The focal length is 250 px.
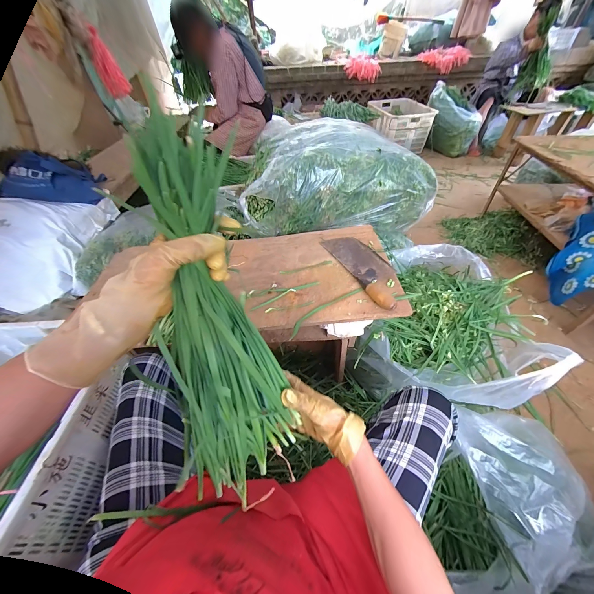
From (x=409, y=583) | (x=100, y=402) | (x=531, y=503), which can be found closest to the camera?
(x=409, y=583)

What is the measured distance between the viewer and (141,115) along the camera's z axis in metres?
2.15

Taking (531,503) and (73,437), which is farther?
(73,437)

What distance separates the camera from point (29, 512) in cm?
51.5

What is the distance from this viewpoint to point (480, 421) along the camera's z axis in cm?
60.0

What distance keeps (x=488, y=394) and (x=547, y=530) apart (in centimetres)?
30.1

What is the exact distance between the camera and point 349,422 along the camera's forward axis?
35.5 cm

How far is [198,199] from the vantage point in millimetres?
249

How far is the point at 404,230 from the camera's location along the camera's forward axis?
0.98 meters

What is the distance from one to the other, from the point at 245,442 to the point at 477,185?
2508 mm

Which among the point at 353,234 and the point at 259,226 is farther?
the point at 259,226

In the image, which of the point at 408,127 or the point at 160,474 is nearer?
the point at 160,474

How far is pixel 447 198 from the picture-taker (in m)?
1.92

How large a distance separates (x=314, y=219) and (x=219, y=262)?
2.076 ft

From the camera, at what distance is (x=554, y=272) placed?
1.07 metres

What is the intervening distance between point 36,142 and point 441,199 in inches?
93.33

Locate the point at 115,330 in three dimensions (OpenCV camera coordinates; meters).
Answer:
(-0.174, 0.032, 0.241)

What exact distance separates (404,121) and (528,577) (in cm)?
285.6

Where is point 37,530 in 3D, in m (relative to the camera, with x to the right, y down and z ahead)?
(-0.549, 0.494, 0.531)

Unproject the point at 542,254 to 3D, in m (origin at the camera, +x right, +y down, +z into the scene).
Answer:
(1.324, -0.230, 1.356)

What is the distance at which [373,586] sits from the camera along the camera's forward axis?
309 millimetres

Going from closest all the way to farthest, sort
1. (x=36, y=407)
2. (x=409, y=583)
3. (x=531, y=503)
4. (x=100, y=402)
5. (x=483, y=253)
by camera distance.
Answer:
(x=36, y=407) < (x=409, y=583) < (x=531, y=503) < (x=100, y=402) < (x=483, y=253)

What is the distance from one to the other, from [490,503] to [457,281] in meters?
0.55
